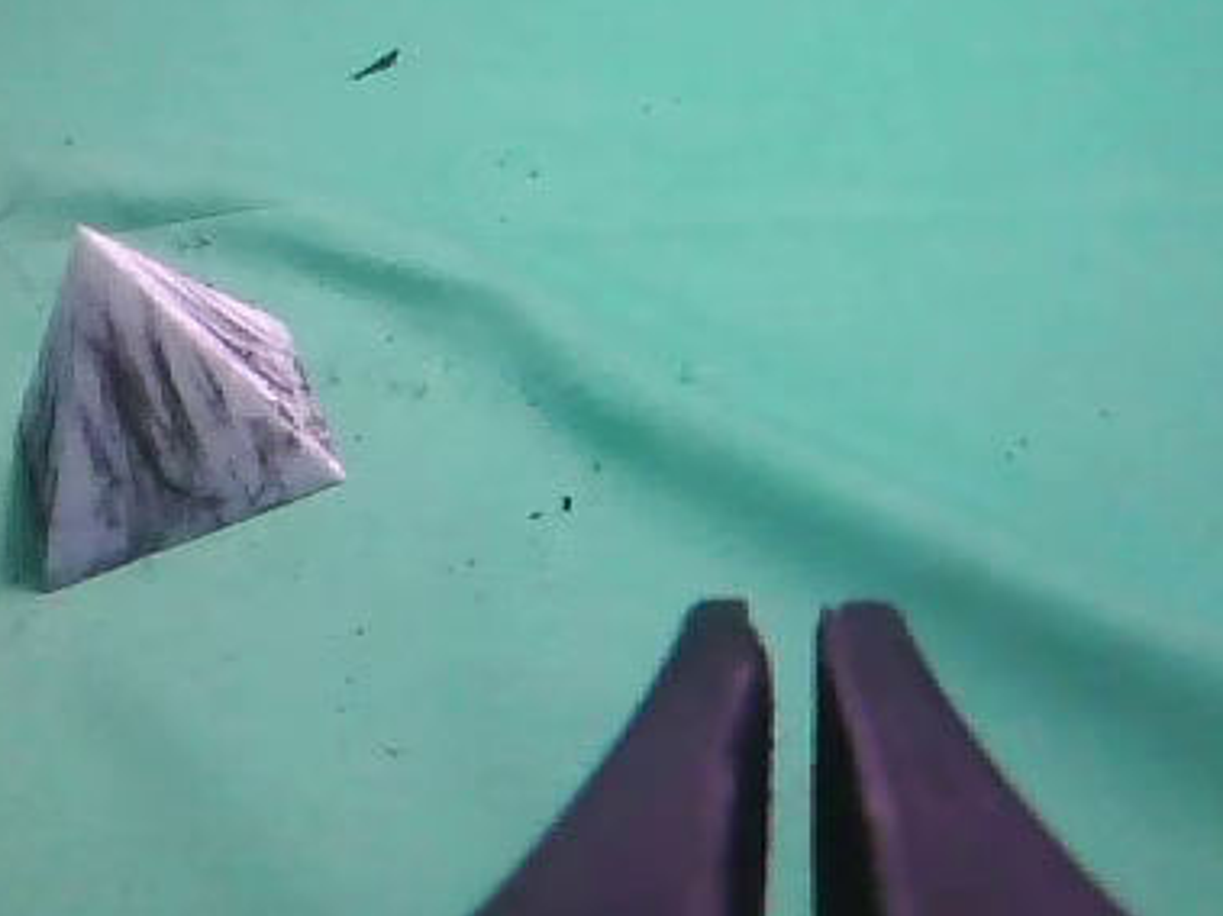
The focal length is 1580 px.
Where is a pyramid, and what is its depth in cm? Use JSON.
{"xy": [172, 427], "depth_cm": 32.5}
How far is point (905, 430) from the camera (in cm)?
33.4
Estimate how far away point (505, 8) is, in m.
0.495
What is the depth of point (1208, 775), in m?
0.264
